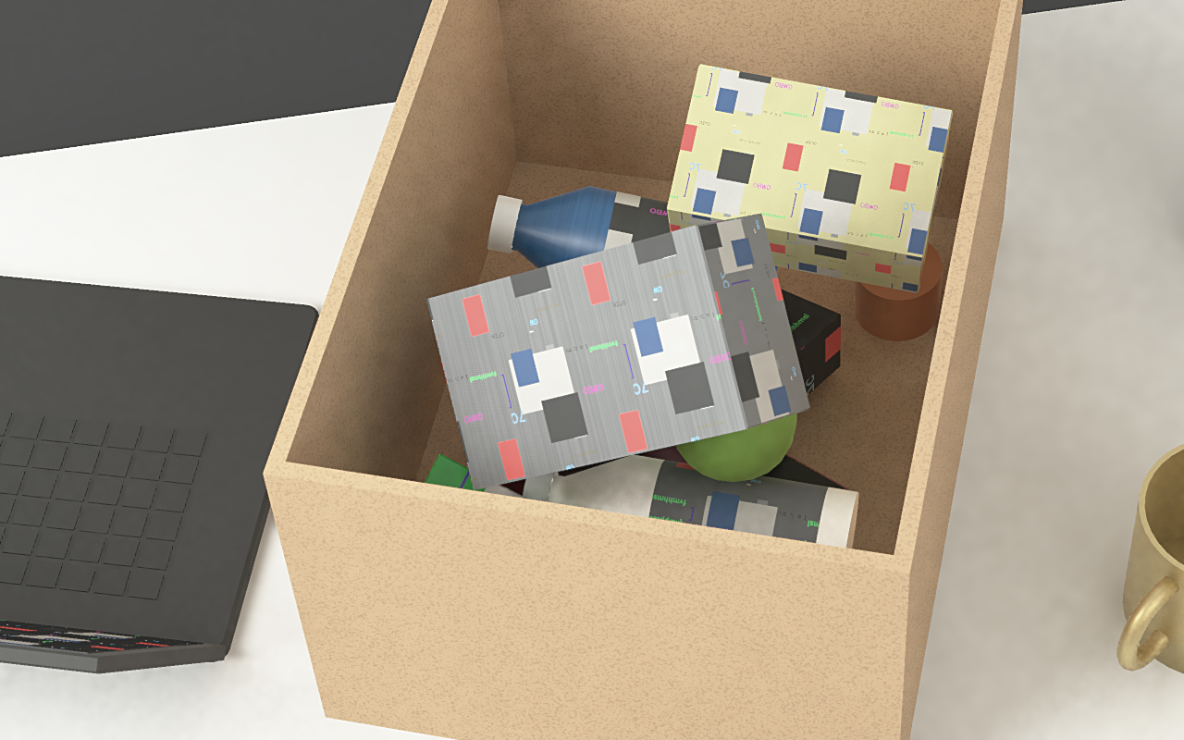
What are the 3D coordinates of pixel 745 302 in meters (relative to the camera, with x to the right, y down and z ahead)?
(0.072, -0.032, 1.331)

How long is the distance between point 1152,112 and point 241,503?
1.951 ft

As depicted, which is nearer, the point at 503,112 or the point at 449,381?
the point at 449,381

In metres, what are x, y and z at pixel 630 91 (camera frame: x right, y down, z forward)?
(0.022, -0.161, 1.640)

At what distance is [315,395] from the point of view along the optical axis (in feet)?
4.433

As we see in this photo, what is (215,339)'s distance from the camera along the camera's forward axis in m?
1.630

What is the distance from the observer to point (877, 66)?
62.13 inches

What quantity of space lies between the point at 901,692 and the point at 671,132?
0.443 metres

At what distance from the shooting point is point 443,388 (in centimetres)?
160.8

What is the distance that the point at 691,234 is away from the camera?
1311mm

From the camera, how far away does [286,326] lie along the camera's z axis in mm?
1633

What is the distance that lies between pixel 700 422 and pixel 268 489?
7.99 inches

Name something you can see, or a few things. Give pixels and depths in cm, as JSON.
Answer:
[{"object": "box", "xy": [619, 352], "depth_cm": 134.1}]

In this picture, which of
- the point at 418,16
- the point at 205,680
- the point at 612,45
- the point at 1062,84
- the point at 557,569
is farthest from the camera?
the point at 418,16

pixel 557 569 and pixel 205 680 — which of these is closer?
pixel 557 569

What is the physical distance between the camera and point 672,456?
1551mm

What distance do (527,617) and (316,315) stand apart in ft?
1.110

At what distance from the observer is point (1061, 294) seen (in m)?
1.630
